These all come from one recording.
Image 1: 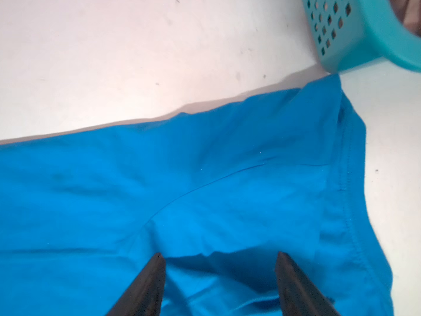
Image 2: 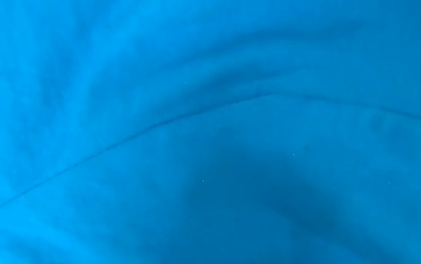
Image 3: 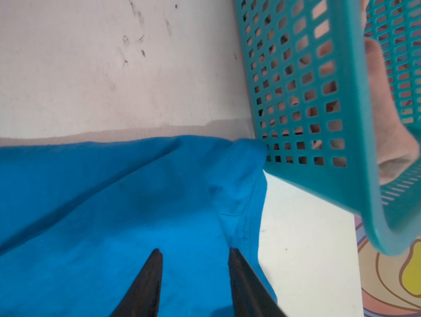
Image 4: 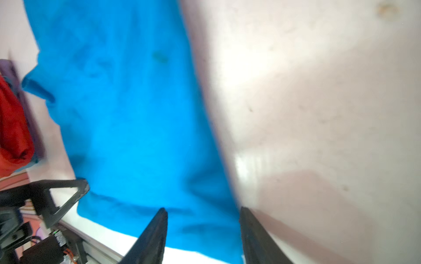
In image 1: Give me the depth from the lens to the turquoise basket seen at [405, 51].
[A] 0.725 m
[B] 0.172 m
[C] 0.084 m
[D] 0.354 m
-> [C] 0.084 m
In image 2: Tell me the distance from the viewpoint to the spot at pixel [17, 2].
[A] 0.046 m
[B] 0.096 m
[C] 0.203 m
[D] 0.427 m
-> [B] 0.096 m
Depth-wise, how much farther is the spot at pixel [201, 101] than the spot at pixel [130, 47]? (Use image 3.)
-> 0.030 m
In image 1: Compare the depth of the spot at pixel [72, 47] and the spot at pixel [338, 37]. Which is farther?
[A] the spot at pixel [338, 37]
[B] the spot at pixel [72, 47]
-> [B] the spot at pixel [72, 47]
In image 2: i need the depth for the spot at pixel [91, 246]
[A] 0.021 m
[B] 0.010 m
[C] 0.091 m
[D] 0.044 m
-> [C] 0.091 m
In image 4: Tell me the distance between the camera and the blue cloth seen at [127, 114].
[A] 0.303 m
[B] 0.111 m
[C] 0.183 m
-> [B] 0.111 m
